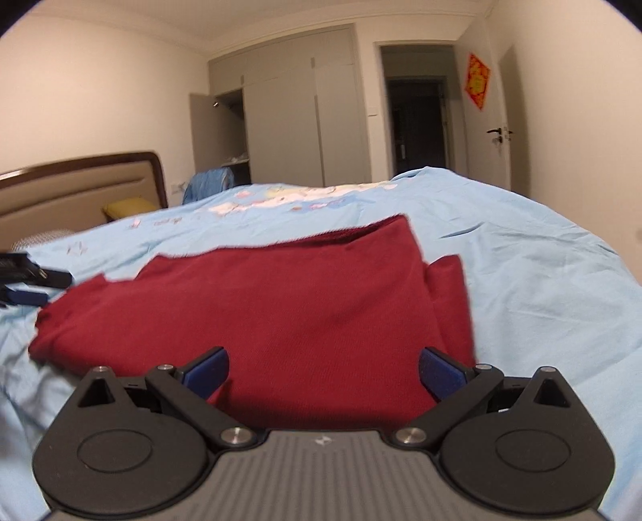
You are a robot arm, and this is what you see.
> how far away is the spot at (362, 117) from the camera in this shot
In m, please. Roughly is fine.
Looks like 2.8 m.
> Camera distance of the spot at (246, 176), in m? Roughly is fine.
It's about 3.5 m away.
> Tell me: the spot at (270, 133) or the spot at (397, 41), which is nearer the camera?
The spot at (397, 41), it seems.
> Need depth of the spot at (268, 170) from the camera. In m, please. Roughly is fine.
About 3.3 m from the camera.
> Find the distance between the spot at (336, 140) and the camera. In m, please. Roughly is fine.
2.9 m from the camera.
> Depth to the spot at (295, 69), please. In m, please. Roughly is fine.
2.7 m.
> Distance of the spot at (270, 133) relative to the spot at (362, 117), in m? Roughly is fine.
roughly 1.1 m
